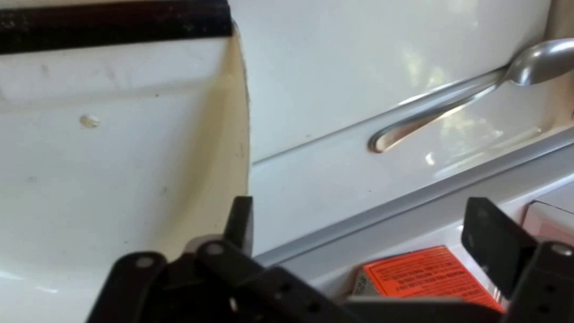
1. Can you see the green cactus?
No.
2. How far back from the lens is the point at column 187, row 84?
224 mm.
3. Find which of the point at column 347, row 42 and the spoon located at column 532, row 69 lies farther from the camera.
The spoon located at column 532, row 69.
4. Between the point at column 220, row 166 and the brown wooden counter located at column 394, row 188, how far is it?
Not in this picture.
